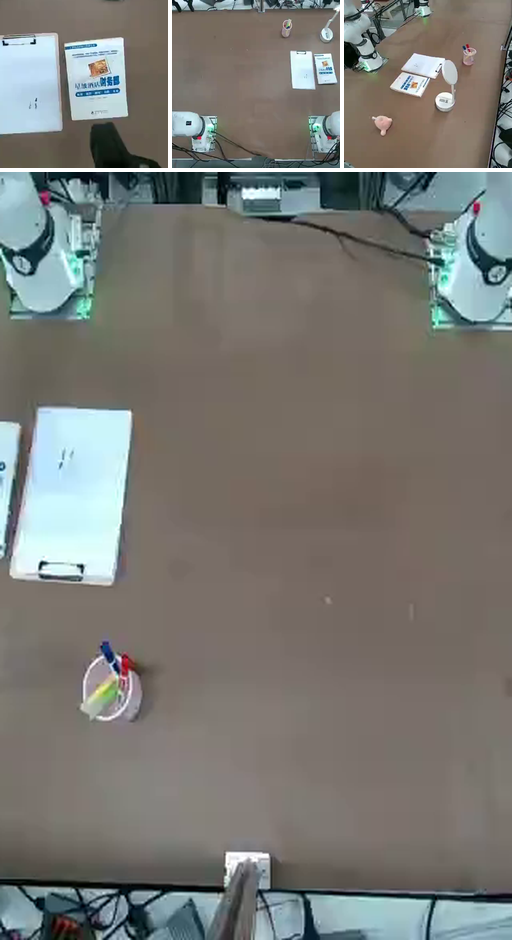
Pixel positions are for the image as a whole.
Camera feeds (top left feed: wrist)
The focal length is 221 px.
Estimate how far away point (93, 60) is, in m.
0.638
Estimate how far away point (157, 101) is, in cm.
68.1
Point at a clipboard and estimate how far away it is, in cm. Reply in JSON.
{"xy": [22, 82], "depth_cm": 65.8}
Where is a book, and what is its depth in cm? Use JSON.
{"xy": [95, 78], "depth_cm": 64.9}
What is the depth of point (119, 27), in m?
0.634
